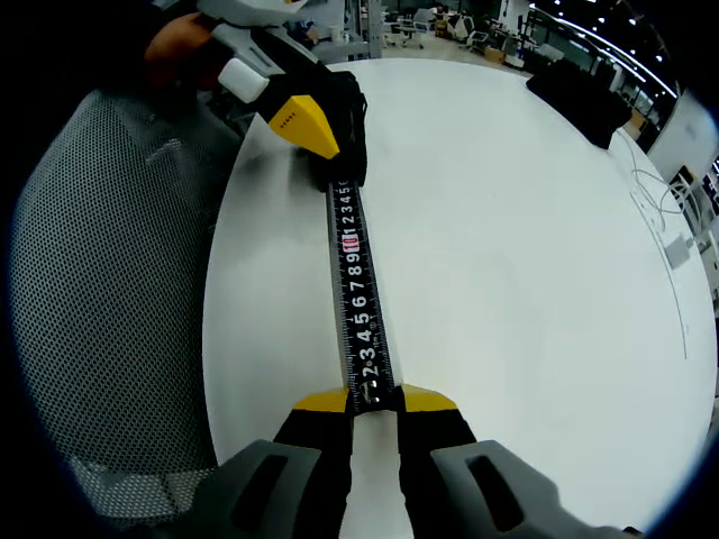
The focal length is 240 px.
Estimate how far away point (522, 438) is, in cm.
10.3
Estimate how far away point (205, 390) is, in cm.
12.5
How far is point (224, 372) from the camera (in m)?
0.131
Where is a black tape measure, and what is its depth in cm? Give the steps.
Location: (363, 337)
Opposite edges: (336, 300), (377, 293)
Apparent span = √((377 − 336)² + (300 − 293)²) = 42 px
Real span ≈ 2.4 cm
Distance = focal length × real span / apparent span = 240 × 2.4 / 42 = 13.7 cm
